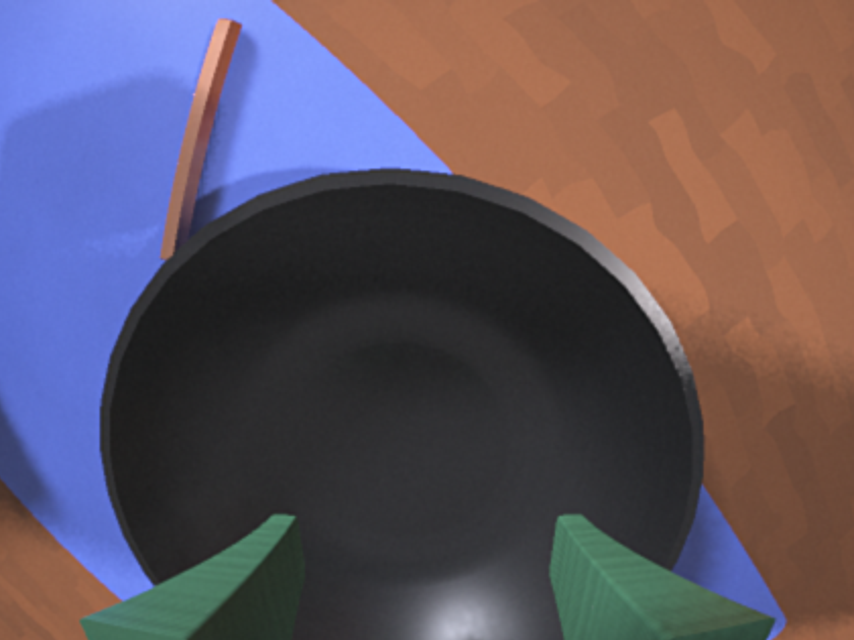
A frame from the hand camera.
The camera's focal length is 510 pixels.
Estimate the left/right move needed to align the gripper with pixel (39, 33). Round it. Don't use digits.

Left five inches

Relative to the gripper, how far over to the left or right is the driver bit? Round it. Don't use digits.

Left two inches

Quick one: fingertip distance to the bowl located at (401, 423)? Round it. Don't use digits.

Two inches

